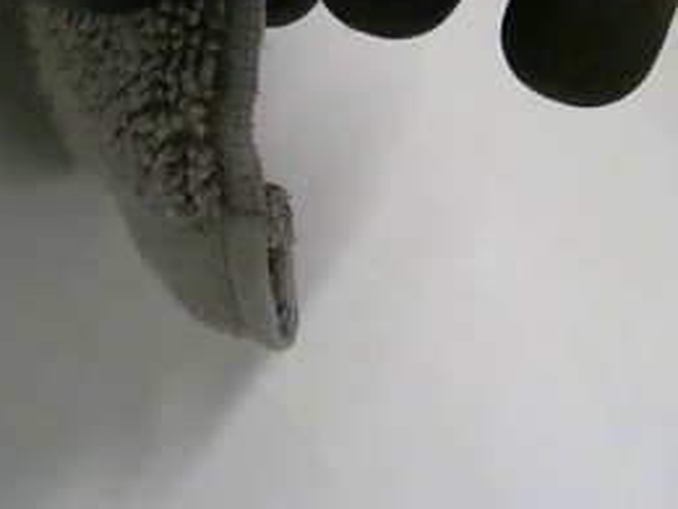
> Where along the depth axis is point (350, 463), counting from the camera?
approximately 0.193 m
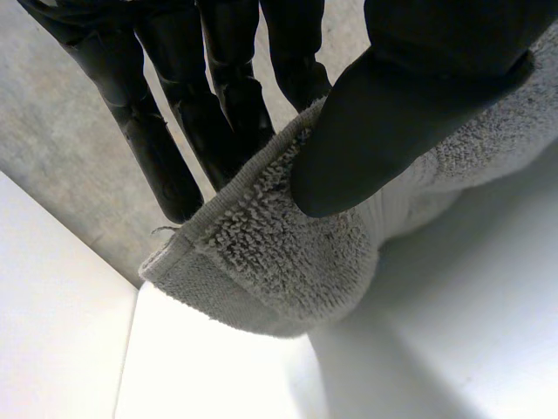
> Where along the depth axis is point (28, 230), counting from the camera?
approximately 0.574 m
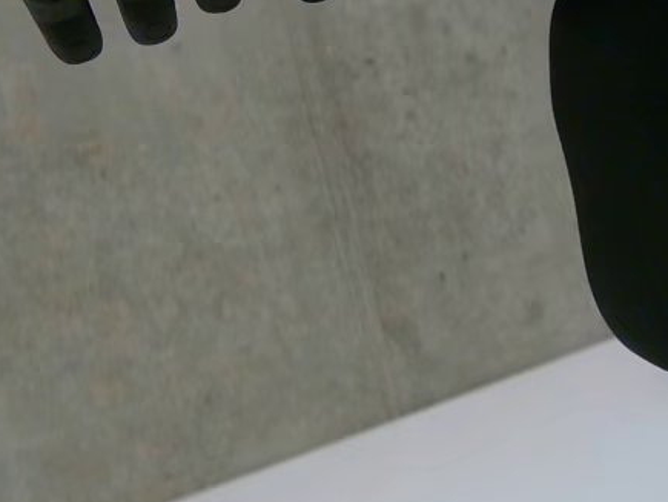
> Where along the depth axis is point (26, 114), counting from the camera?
approximately 0.615 m
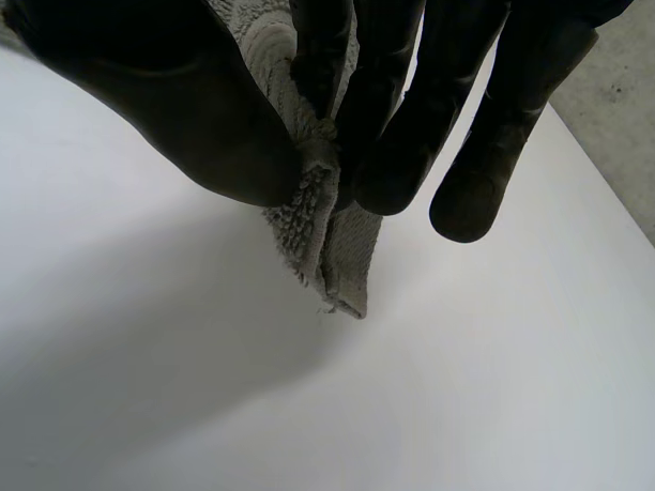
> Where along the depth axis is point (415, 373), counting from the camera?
approximately 0.225 m
